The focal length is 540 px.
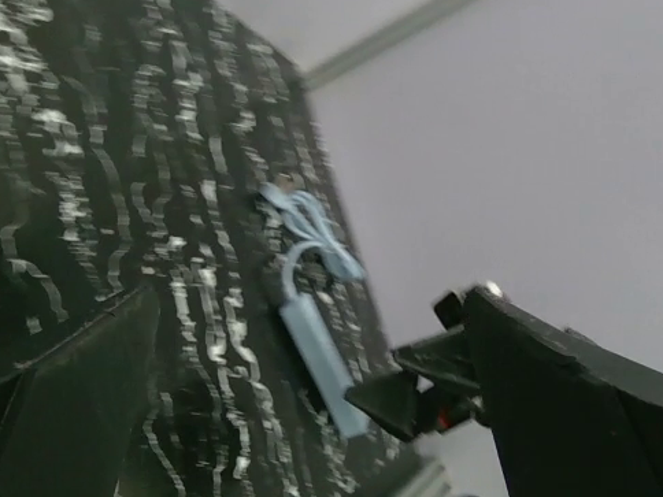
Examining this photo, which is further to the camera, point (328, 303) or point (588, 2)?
point (588, 2)

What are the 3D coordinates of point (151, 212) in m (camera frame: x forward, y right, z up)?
(0.487, -0.166, 0.033)

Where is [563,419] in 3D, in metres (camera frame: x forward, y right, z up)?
(0.095, 0.040, -0.030)

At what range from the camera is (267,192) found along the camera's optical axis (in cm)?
67.5

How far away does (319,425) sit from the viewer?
1.992 feet

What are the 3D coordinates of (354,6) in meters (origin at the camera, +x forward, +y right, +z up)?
(0.887, 0.038, 0.410)

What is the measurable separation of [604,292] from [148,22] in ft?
2.348

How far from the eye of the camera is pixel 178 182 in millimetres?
542

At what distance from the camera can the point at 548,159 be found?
32.85 inches

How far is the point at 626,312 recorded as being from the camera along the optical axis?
0.773 meters

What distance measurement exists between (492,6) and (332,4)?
270mm

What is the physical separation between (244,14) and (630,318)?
0.742m

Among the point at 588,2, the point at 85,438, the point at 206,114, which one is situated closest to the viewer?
the point at 85,438

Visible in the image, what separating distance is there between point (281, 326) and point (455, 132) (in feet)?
1.590

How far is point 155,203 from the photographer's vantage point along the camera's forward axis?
497mm

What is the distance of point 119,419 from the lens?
12.3 cm

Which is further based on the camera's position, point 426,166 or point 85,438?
point 426,166

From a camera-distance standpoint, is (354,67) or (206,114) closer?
(206,114)

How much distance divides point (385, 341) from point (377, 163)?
312 mm

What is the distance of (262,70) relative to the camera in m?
0.845

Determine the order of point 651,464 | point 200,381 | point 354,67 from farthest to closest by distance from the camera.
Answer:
point 354,67 > point 200,381 > point 651,464

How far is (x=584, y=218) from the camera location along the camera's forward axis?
0.805 meters

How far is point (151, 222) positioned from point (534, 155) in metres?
0.618
